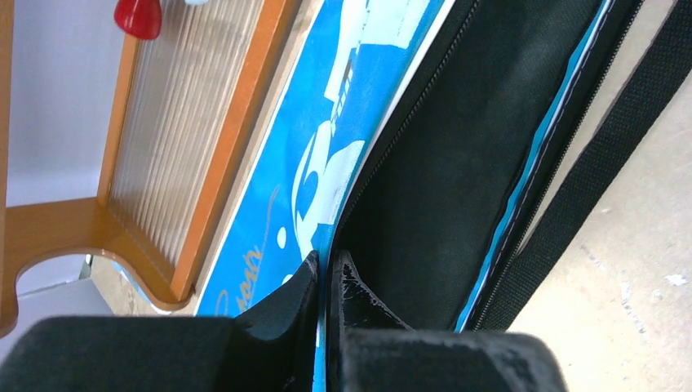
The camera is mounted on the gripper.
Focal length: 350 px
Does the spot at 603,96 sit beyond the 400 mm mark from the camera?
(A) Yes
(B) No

(B) No

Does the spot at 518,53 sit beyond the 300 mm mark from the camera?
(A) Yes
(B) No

(B) No

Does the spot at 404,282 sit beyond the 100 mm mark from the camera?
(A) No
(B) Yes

(B) Yes

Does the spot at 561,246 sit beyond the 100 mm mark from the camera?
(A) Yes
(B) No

(A) Yes

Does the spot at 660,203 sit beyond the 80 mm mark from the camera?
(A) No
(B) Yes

(B) Yes

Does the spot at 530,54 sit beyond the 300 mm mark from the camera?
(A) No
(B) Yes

(A) No

